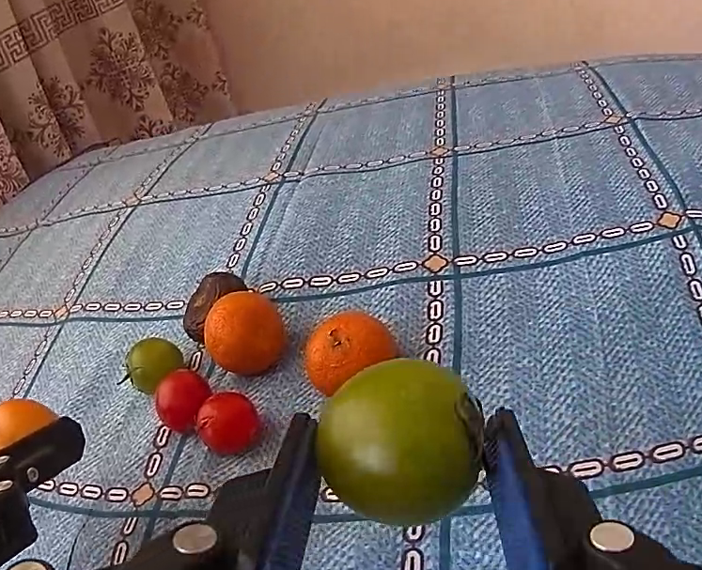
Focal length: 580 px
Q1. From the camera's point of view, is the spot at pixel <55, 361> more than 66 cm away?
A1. nope

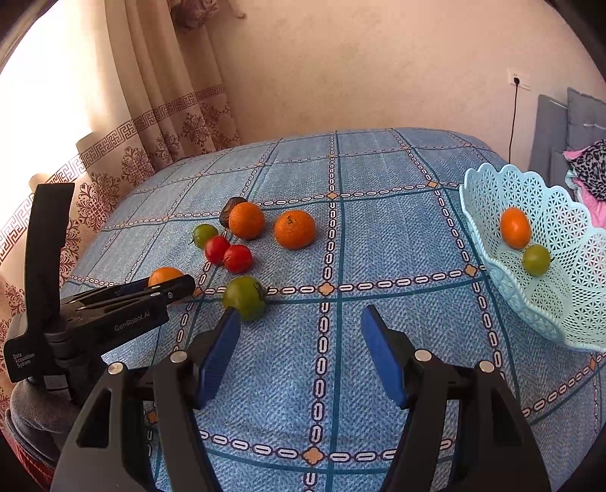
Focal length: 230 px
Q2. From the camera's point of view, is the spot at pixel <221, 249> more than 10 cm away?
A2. yep

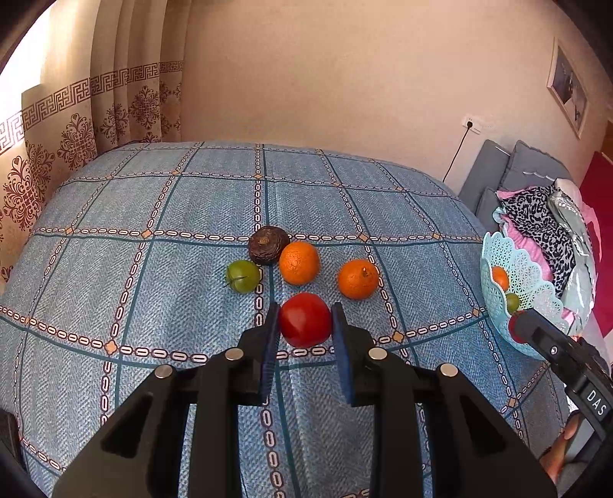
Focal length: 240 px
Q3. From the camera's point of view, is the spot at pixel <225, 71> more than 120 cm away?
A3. nope

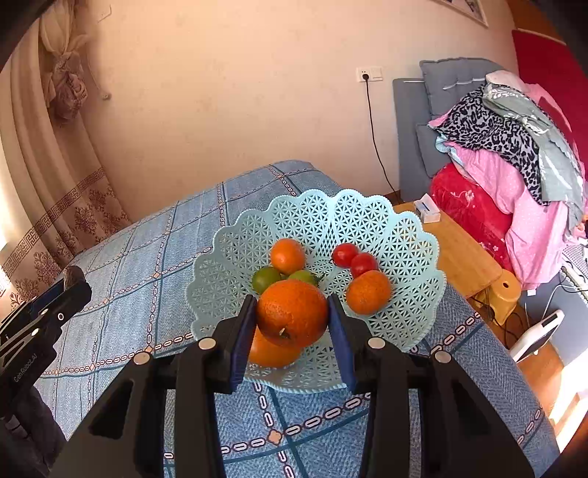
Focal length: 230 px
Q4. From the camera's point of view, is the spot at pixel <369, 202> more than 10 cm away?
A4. yep

